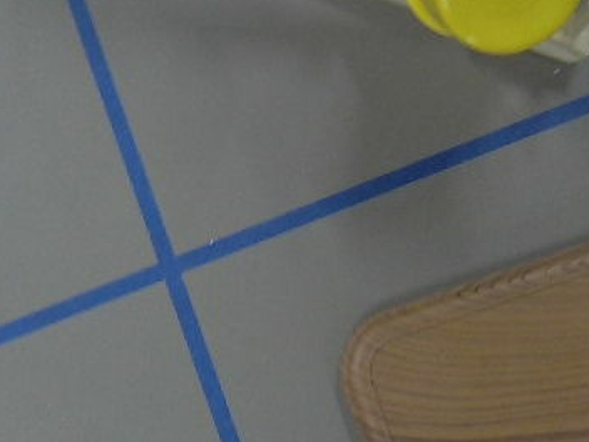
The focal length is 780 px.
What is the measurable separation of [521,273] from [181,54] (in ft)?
0.747

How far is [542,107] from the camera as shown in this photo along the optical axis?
446 millimetres

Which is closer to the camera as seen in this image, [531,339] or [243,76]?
[531,339]

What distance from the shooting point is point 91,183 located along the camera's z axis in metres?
0.445

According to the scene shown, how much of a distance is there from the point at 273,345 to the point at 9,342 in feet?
0.495

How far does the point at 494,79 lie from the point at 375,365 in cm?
17.5

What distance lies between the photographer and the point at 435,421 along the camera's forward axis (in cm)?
41.6

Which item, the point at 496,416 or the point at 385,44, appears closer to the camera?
the point at 496,416

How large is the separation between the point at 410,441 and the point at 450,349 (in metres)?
0.053

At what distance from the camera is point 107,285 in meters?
0.438

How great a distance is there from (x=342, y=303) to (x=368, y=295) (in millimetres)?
16

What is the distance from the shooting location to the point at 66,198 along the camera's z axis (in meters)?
0.444

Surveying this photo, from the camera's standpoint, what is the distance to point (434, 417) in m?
0.416

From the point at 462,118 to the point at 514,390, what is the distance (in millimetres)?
152

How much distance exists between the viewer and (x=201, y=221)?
17.38 inches

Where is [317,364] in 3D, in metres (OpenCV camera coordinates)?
(0.012, 0.079, 0.432)

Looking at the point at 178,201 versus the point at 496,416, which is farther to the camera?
the point at 178,201

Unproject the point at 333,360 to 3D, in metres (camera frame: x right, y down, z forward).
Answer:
(0.021, 0.077, 0.432)

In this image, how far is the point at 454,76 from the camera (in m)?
0.449

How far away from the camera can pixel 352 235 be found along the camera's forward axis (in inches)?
17.31

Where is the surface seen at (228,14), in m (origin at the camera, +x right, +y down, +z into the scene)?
(-0.039, -0.122, 0.454)
